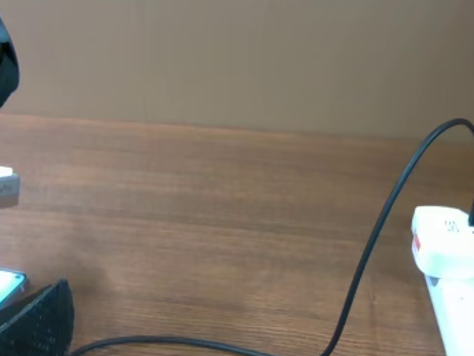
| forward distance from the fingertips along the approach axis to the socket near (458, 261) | 194 mm |
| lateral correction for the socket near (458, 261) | right |
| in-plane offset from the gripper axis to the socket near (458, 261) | right by 125 mm, down by 145 mm |
